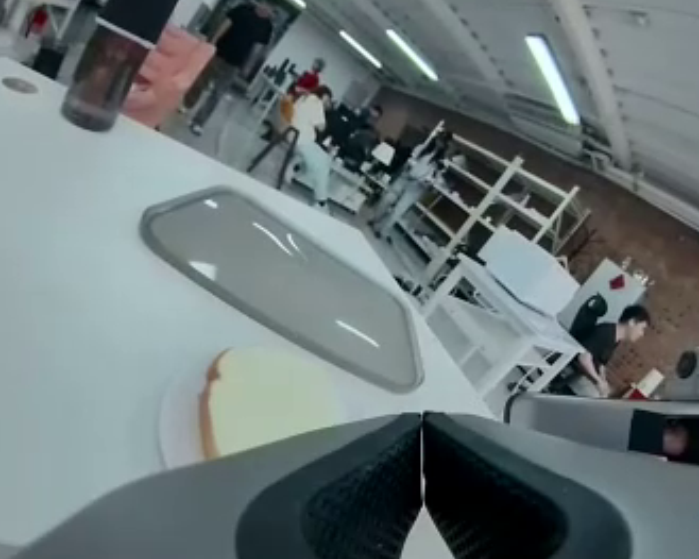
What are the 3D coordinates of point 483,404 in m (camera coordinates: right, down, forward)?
(0.194, 0.194, 0.443)

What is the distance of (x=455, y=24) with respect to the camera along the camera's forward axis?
3235 millimetres

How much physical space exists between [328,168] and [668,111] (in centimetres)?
345.1

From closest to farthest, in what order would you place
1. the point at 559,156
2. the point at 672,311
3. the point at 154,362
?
the point at 154,362, the point at 672,311, the point at 559,156

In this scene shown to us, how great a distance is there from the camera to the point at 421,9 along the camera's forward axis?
11.835 ft

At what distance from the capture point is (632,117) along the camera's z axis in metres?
2.251

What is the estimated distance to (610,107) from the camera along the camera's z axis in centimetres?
229.1

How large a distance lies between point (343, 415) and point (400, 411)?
0.117 meters

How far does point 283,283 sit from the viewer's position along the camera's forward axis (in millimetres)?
406

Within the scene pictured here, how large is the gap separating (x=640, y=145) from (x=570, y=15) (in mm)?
1924

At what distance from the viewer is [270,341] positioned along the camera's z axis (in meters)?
0.315

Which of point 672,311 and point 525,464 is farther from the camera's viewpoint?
point 672,311

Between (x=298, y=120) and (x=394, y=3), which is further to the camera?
(x=394, y=3)

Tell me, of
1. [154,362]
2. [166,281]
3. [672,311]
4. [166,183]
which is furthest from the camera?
[672,311]

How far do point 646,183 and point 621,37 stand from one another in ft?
5.823

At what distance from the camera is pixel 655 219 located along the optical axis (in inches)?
103.27

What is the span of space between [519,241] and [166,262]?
5.025ft

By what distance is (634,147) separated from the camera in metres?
2.624

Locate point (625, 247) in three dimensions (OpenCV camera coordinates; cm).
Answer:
(317.1, -32.2, 284.5)

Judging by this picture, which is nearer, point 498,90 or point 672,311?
point 672,311

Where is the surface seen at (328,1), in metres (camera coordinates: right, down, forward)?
(-0.606, -4.784, 4.508)

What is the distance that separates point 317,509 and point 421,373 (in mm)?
354

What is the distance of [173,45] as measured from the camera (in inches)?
74.04
